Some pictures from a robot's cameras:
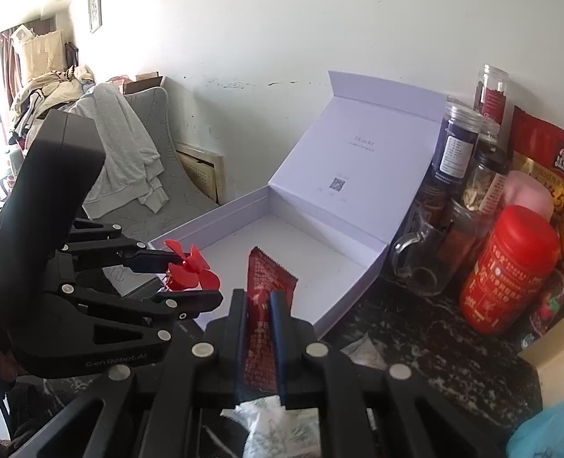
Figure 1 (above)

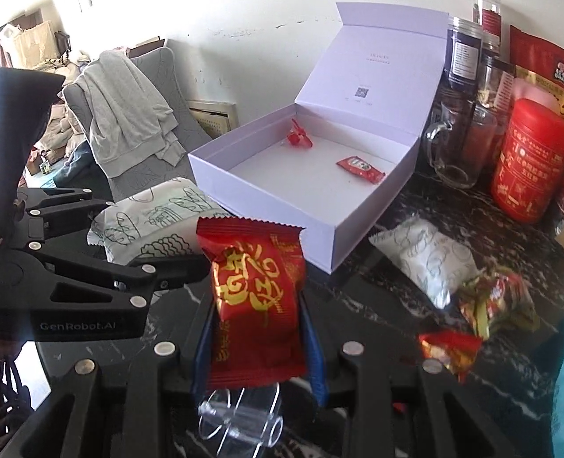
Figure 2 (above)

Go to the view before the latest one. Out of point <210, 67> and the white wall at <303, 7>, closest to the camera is the white wall at <303, 7>.
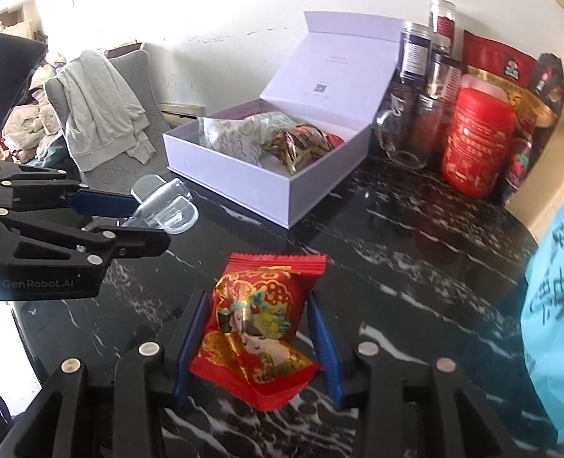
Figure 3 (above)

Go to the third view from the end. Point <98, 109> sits 67.5cm from the camera.
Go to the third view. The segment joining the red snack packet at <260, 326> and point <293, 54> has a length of 55.3cm.
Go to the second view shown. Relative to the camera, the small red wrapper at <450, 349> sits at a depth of 15.8cm.
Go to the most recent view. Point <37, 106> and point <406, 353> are 241.8cm apart.
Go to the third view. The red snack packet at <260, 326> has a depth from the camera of 9.9cm.
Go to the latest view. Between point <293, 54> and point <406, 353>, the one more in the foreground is point <406, 353>.
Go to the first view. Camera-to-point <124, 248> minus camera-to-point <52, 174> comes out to 10.7cm.
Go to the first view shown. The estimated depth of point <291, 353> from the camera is 7.8cm.
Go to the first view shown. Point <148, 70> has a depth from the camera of 99.5cm.
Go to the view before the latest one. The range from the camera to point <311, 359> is 8.4cm.
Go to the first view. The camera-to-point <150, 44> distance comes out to 89.7cm.
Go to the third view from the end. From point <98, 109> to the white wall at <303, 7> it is 69.1cm.
